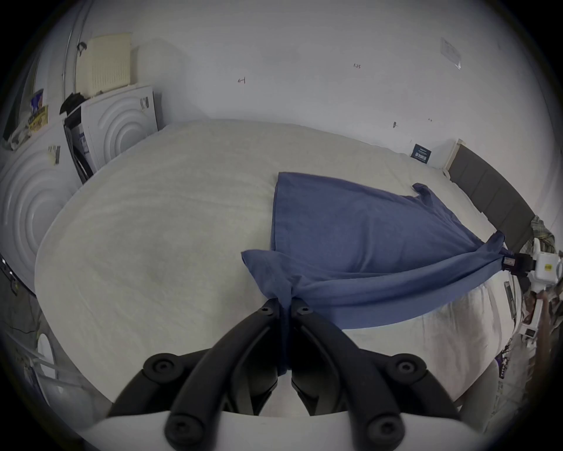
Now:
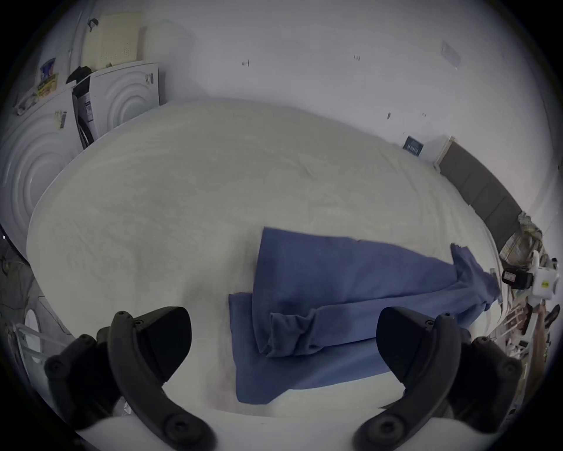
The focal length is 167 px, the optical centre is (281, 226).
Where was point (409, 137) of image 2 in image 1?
[416, 145]
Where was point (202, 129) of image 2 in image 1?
[196, 167]
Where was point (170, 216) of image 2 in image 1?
[167, 295]
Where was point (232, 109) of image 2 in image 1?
[229, 136]
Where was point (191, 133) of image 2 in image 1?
[184, 175]
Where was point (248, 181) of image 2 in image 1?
[247, 245]
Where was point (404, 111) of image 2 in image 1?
[409, 118]
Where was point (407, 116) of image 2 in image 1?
[413, 123]
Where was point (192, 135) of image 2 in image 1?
[186, 178]
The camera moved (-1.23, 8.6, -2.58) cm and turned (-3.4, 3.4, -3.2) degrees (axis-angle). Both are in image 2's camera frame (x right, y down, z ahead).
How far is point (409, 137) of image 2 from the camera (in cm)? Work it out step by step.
Same point in image 1: (416, 145)
Lens distortion: too large to triangulate
Depth ≈ 88.1 cm
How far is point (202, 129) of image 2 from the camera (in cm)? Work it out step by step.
Same point in image 1: (196, 167)
Lens distortion: too large to triangulate
Depth ≈ 38.9 cm
